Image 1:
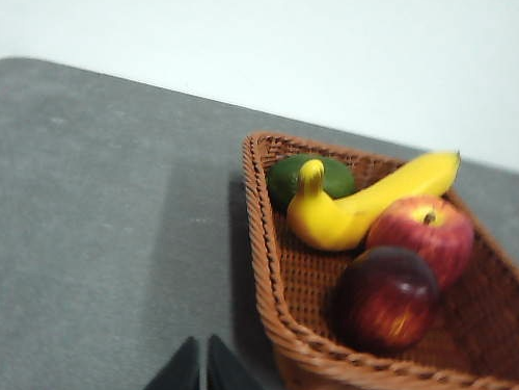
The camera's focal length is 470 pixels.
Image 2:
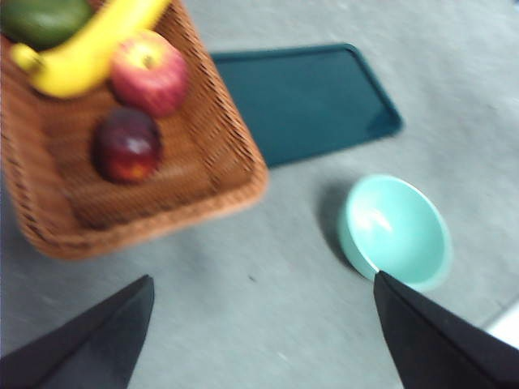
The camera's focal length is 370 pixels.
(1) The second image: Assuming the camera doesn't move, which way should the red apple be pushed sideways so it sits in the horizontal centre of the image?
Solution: right
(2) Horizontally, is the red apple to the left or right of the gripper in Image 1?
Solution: right
